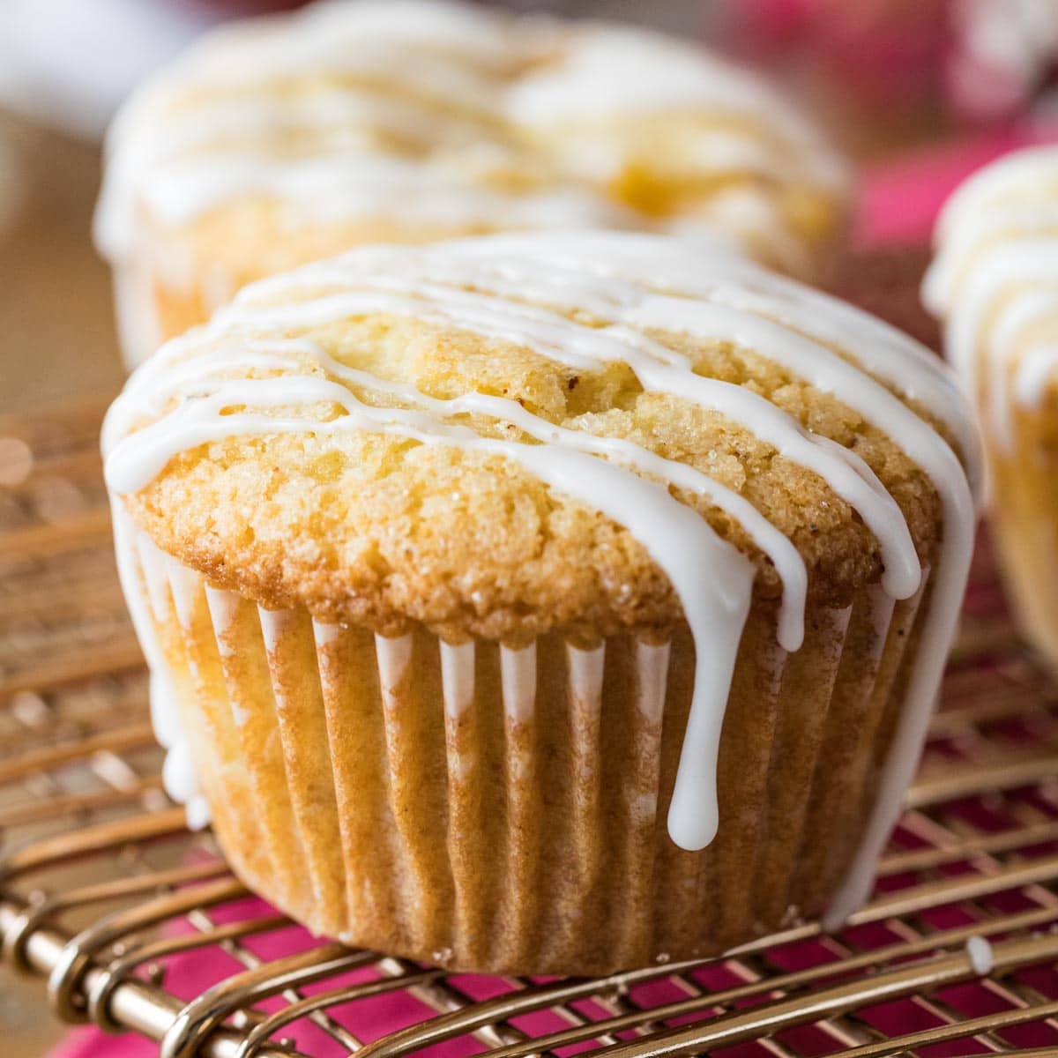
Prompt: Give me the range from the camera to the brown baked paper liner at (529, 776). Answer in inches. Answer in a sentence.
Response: The brown baked paper liner at (529, 776) appears at a camera distance of 6.7 in.

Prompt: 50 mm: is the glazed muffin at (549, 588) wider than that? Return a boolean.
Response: True

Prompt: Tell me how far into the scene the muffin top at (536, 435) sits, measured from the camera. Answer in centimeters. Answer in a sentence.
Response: From the viewpoint of this photo, the muffin top at (536, 435) is 16.8 cm away.

